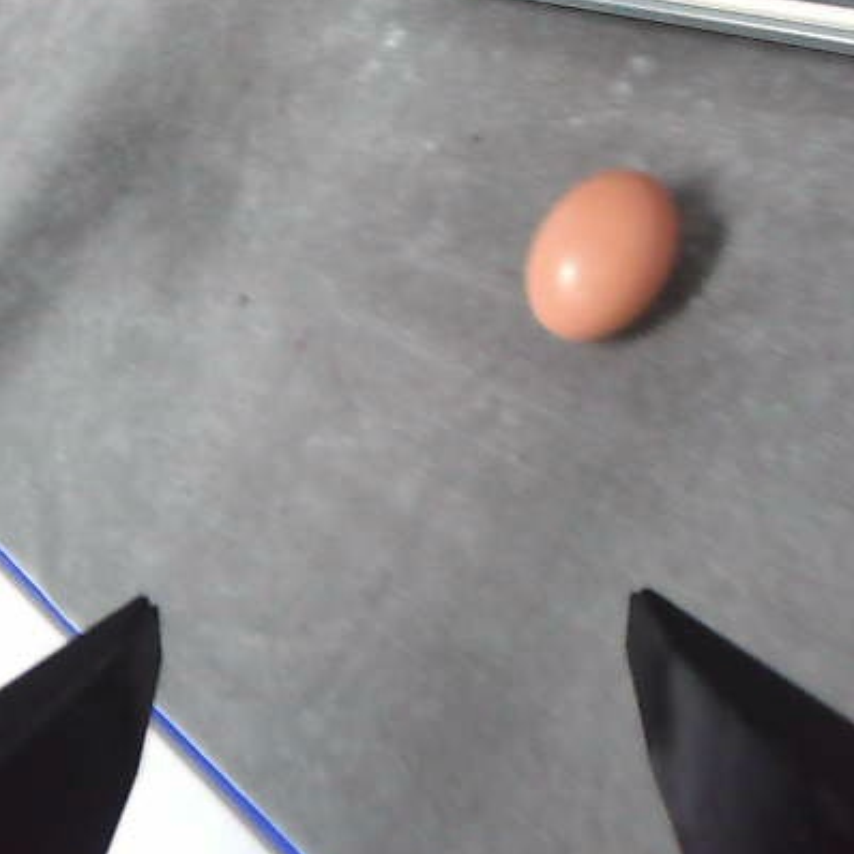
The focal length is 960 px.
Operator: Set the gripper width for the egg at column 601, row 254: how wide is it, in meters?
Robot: 0.058
